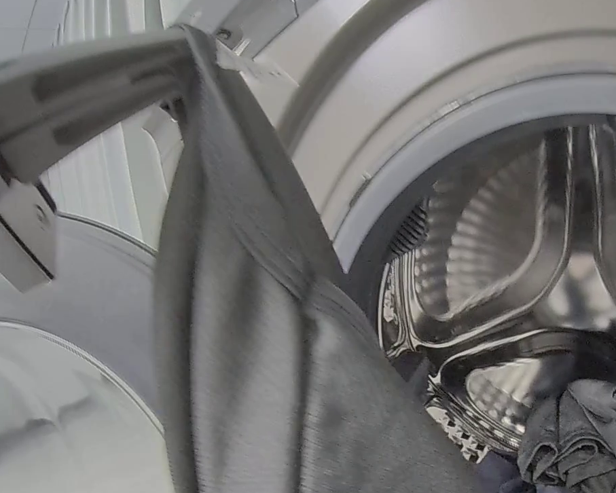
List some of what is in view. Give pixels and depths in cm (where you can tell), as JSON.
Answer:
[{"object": "drum", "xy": [578, 259], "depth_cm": 33.2}, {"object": "hanging cloth", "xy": [348, 464]}]

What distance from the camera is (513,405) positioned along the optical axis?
1.328ft

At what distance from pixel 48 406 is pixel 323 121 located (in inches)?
10.71

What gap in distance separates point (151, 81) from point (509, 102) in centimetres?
13.7

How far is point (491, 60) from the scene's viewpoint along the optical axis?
147 millimetres

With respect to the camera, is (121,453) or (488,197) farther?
(488,197)

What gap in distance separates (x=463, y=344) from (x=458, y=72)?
39.7 cm

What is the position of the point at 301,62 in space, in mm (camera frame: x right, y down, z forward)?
(-5, -112, 210)

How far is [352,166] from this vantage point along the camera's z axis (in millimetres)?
206

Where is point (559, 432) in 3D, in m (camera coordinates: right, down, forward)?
(0.232, 0.160, 0.242)

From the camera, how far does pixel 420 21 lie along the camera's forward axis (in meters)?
0.165

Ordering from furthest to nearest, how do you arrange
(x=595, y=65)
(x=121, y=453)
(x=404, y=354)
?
(x=404, y=354) → (x=121, y=453) → (x=595, y=65)

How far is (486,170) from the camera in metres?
0.429

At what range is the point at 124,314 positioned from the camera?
0.224 metres

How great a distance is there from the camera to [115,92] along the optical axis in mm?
100

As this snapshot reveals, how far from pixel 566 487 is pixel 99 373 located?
393 millimetres

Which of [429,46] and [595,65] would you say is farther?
[429,46]

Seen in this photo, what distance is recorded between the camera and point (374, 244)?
8.13 inches
